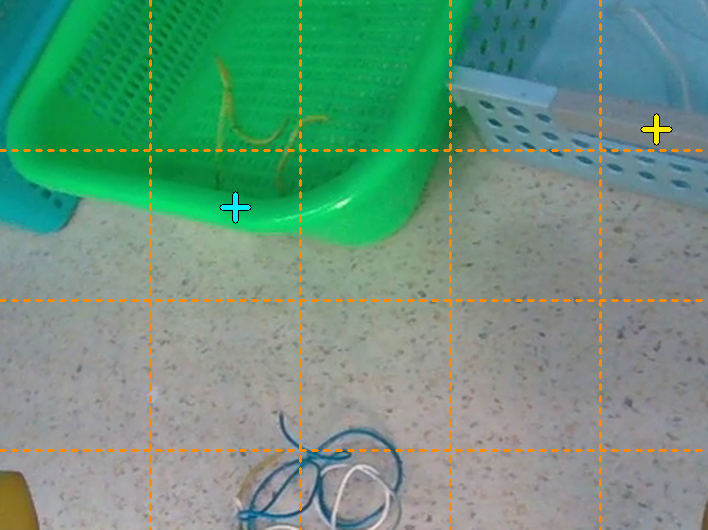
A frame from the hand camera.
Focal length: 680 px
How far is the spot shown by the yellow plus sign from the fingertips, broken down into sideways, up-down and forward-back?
10.8 centimeters to the right, 0.5 centimeters up and 17.5 centimeters forward

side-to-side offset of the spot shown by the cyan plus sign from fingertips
5.5 centimeters to the left

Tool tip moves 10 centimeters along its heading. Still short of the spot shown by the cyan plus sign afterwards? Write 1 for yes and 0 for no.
1

